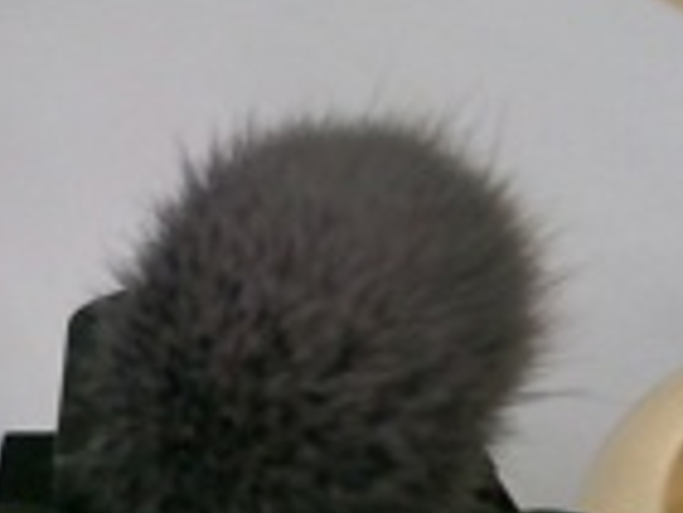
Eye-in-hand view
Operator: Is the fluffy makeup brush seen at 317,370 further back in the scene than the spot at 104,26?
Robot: No.
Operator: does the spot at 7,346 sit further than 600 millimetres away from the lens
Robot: No.
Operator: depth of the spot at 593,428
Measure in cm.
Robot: 31.7 centimetres.
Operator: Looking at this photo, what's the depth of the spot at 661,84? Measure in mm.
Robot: 391 millimetres.
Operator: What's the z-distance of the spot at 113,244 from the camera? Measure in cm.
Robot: 37.4 centimetres.
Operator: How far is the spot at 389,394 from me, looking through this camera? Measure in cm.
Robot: 7.3 centimetres.
